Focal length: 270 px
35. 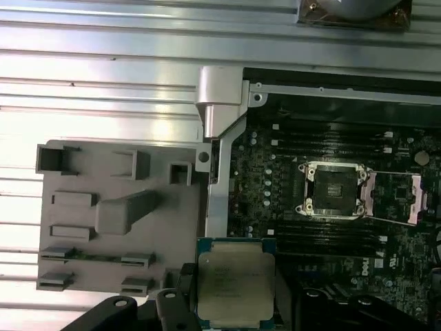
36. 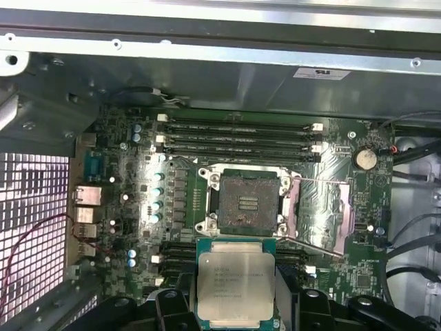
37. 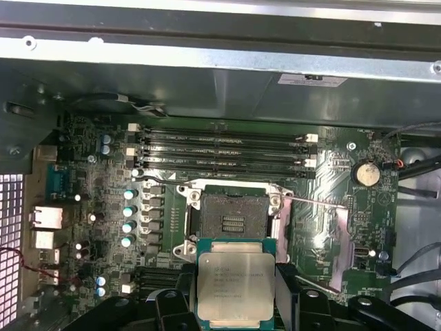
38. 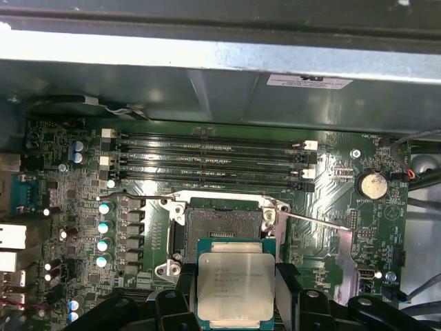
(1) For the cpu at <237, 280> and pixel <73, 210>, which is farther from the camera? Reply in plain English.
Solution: Of the cpu at <237, 280> and pixel <73, 210>, the one with the larger depth is pixel <73, 210>.
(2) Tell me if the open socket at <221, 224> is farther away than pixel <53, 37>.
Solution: yes
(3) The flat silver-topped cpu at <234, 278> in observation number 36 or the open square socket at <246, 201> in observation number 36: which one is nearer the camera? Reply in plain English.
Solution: Depth-wise, of the flat silver-topped cpu at <234, 278> in observation number 36 and the open square socket at <246, 201> in observation number 36, the nearer is the flat silver-topped cpu.
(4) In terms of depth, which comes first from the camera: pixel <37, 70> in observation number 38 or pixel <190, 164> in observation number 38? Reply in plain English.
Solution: Of pixel <37, 70> in observation number 38 and pixel <190, 164> in observation number 38, the lower depth value goes to pixel <37, 70> in observation number 38.
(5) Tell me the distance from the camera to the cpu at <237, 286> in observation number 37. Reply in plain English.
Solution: The distance from the camera to the cpu at <237, 286> in observation number 37 is 15.1 centimetres.
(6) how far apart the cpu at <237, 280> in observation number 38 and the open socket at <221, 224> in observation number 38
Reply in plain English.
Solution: Going straight from the cpu at <237, 280> in observation number 38 to the open socket at <221, 224> in observation number 38 covers 6.4 centimetres.
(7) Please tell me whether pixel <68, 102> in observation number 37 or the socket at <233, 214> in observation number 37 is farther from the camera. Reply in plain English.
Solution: Of pixel <68, 102> in observation number 37 and the socket at <233, 214> in observation number 37, the more remote from the camera is the socket at <233, 214> in observation number 37.
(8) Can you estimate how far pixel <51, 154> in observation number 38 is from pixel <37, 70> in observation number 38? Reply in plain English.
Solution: The 3D distance between pixel <37, 70> in observation number 38 and pixel <51, 154> in observation number 38 comes to 11.8 centimetres.
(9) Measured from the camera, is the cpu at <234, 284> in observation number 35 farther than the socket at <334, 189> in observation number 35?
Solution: no
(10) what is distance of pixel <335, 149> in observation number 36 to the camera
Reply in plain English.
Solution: The picture puts pixel <335, 149> in observation number 36 at a depth of 27.4 centimetres.
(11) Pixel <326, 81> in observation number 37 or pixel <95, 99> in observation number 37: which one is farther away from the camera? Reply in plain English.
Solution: Ranking pixel <326, 81> in observation number 37 and pixel <95, 99> in observation number 37 by depth, the farther comes out as pixel <95, 99> in observation number 37.
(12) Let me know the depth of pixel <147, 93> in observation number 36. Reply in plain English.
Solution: Seen from the camera, pixel <147, 93> in observation number 36 lies at a depth of 23.1 centimetres.
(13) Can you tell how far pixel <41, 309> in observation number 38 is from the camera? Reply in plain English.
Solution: The depth of pixel <41, 309> in observation number 38 is 20.9 centimetres.
